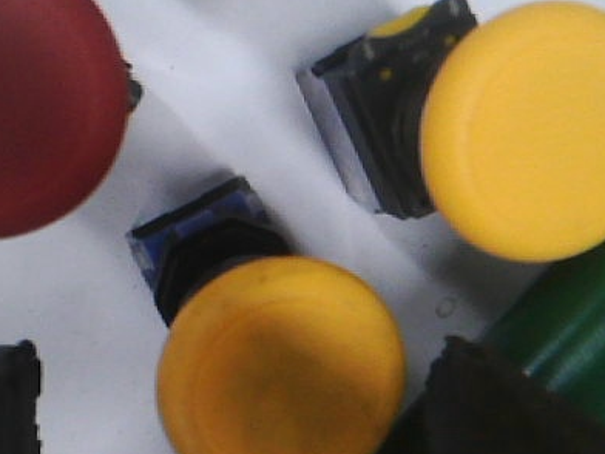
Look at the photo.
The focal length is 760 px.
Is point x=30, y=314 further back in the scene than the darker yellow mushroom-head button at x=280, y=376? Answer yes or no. Yes
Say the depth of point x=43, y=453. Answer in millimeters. Roughly 184 mm.
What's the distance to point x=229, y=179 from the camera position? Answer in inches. Close to 7.1 in.
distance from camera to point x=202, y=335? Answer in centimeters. Looks like 10.8 cm.
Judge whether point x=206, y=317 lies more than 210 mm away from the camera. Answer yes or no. No
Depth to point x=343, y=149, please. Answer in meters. About 0.173 m.
